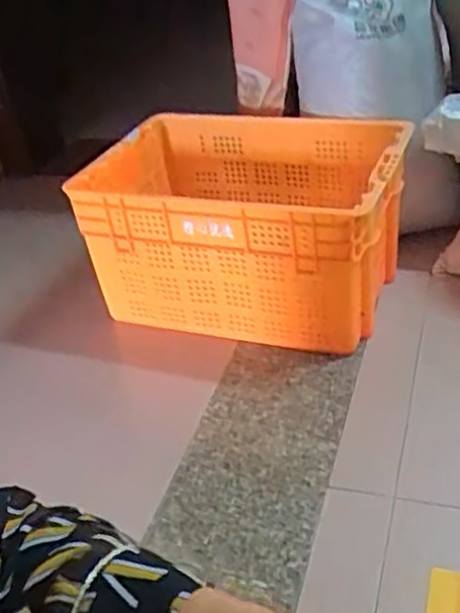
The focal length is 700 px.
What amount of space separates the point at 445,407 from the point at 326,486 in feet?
2.629

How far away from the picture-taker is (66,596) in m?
0.309

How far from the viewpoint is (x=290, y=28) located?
1.351 metres

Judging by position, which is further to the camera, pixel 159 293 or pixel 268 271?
pixel 159 293

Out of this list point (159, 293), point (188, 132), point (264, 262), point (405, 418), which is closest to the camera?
point (264, 262)

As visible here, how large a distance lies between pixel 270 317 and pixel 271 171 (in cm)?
38.1

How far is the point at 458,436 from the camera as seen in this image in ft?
5.834

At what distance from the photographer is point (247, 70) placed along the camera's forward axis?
1.514 meters

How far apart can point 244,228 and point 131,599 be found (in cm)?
93.5

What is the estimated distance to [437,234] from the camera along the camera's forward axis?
1.594 m

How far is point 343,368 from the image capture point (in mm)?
1292

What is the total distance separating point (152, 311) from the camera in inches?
55.83

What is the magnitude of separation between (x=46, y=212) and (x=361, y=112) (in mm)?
921

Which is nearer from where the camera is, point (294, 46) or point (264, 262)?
point (264, 262)

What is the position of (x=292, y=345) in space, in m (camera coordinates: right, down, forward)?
(0.120, 0.074, 1.328)

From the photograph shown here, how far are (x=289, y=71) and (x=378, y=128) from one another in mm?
220

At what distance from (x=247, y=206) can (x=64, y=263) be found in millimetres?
943

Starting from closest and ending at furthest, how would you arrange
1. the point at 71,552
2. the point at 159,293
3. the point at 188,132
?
the point at 71,552 < the point at 159,293 < the point at 188,132

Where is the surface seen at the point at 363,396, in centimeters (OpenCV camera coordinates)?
(36.7, 24.6, 190.5)

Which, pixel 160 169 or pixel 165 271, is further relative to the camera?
pixel 160 169

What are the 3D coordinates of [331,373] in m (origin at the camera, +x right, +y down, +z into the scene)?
(0.187, 0.124, 1.287)

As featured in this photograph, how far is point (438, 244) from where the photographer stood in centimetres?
159.2

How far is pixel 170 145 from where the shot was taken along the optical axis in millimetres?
1577
